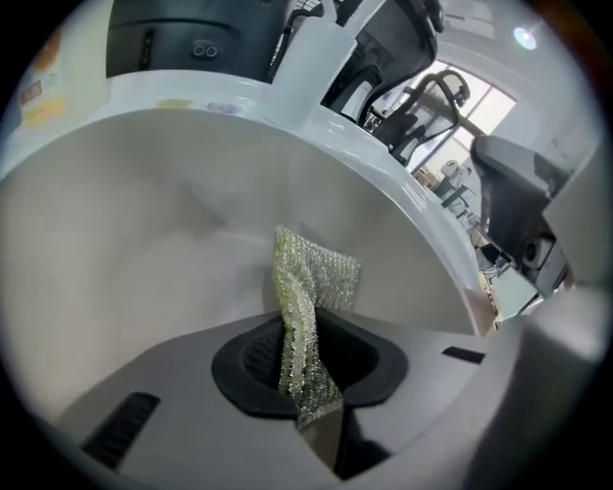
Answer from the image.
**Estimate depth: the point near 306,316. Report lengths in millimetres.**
86 millimeters or so.

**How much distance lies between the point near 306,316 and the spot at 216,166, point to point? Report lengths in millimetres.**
Straight line: 137 millimeters.

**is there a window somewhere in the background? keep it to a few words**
yes, at the upper right

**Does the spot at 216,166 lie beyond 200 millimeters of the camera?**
No.

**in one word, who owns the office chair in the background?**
unknown

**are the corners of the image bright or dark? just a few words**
dark, nearly black

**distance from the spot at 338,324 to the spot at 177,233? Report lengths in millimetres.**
Straight line: 143 millimeters.

